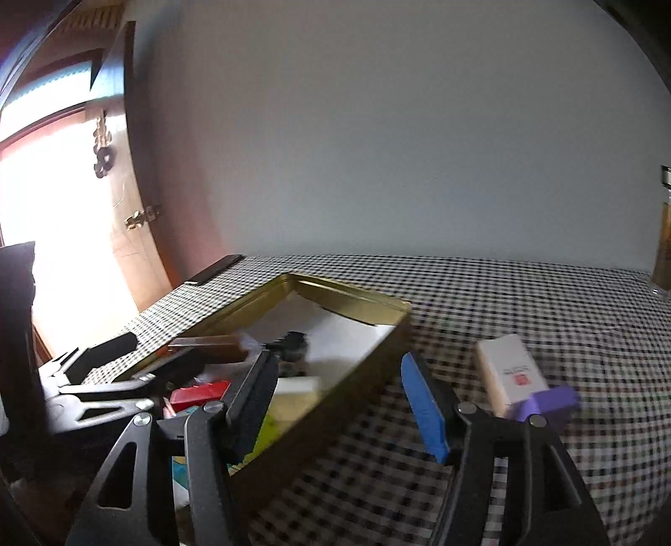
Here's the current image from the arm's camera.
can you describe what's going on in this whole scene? a table with a black and white checkered cloth stands against a plain grey wall, with an open gold-edged box of assorted small items on the left and a small white box next to a purple object on the right. black gripper parts reach in from the bottom of the view. in the back left, a wooden door is open and bright light is coming in.
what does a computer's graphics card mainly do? it mainly renders images and video so they can be shown on a screen.
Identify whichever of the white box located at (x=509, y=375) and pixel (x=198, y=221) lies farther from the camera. That would be pixel (x=198, y=221).
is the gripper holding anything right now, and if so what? the black gripper on the right doesn't clearly have anything held in it, though its blue and purple pads are near a small white box.
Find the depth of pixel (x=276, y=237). Around 59.7 centimetres.
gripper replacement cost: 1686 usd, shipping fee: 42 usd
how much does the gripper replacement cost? the gripper replacement costs 1686 usd.
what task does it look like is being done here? it looks like small items are being sorted or moved between the tabletop and the open gold-edged box.
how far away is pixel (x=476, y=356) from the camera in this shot About 20.3 centimetres.
